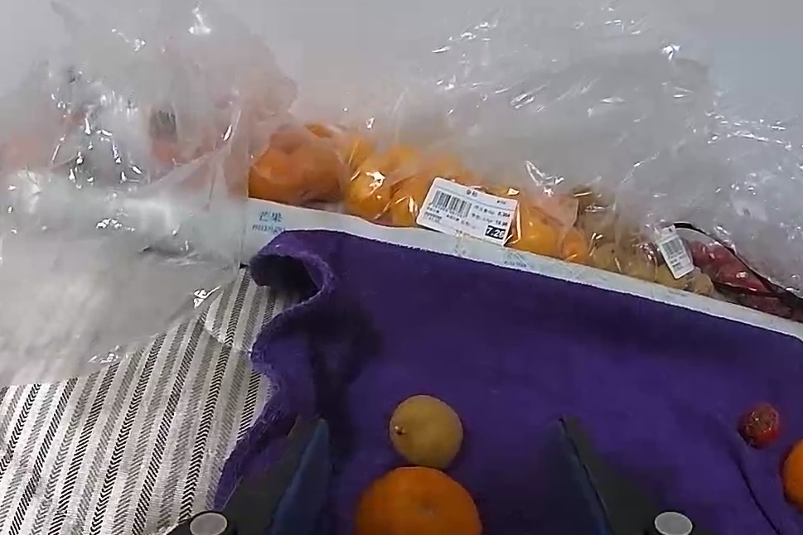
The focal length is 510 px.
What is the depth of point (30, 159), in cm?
15.3
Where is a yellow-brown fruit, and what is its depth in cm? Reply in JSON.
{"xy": [426, 431], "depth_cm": 17.7}
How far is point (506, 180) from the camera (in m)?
0.34
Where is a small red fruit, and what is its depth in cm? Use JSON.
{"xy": [761, 424], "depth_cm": 23.9}
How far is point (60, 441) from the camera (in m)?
0.15
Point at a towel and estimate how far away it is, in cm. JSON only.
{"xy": [573, 352], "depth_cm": 26.5}
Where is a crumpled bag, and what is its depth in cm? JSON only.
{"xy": [101, 219], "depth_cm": 16.8}
